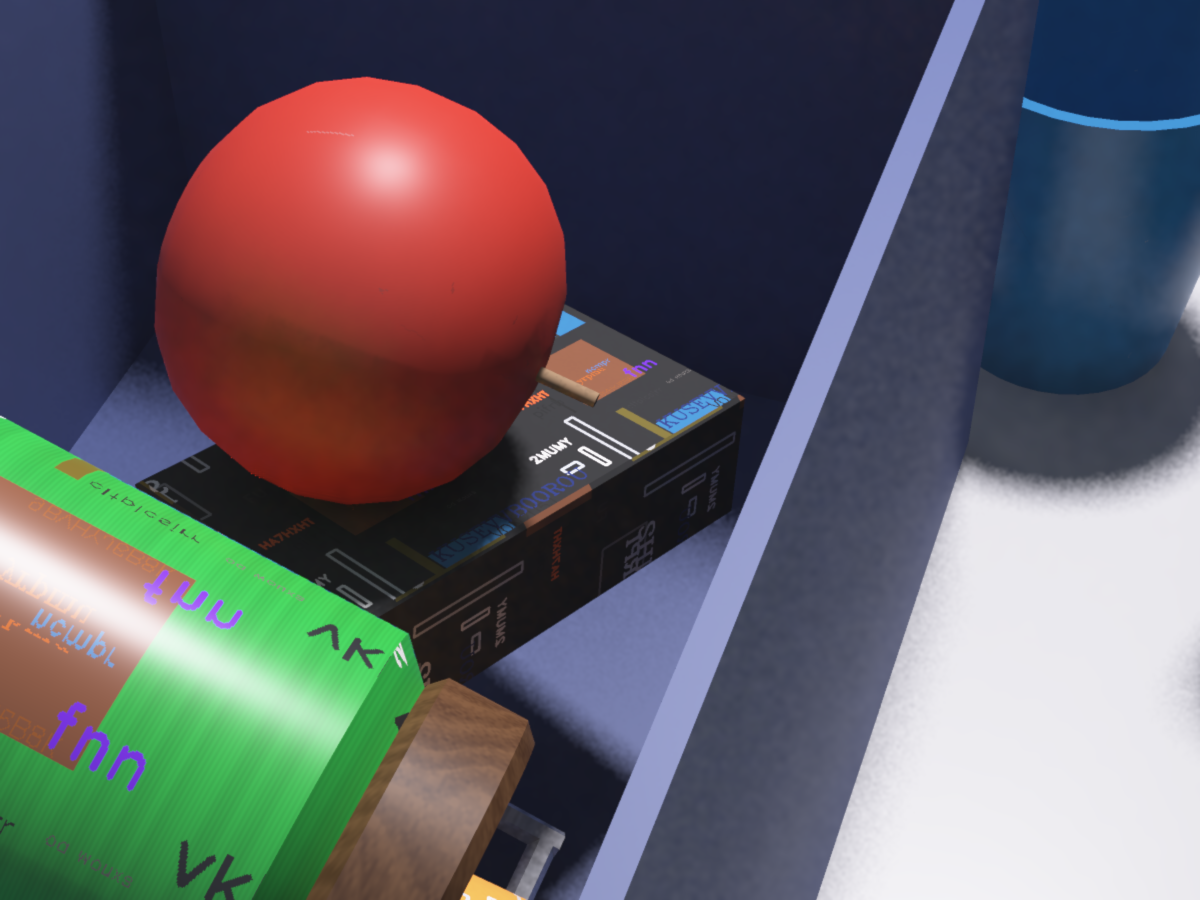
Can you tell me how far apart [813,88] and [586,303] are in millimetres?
90

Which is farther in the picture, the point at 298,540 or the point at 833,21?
the point at 833,21

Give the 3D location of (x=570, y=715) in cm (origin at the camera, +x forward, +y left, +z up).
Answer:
(45.6, 0.6, -5.5)

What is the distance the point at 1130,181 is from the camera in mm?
464

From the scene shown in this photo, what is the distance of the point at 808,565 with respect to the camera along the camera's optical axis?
0.305 metres

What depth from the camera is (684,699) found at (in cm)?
25.0

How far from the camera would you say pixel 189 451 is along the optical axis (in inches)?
20.05

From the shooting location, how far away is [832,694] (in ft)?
1.215

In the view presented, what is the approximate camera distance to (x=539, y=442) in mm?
380

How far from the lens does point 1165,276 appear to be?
0.494 m

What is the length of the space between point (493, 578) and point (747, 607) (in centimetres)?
10.2

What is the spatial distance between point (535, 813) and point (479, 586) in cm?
9.6

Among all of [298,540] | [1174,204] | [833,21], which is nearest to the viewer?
[298,540]

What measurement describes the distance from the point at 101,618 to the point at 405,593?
103 mm

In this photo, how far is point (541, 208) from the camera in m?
0.341

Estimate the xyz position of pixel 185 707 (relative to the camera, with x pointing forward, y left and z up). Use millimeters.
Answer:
(241, 45, -28)

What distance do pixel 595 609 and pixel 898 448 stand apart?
0.382 feet

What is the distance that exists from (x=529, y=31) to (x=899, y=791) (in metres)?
0.177

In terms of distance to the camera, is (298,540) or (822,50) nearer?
(298,540)

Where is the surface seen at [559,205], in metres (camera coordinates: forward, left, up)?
(0.499, 0.009, 0.055)

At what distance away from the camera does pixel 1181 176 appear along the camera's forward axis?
18.31 inches

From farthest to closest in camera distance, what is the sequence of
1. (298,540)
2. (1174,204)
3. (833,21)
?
(1174,204), (833,21), (298,540)
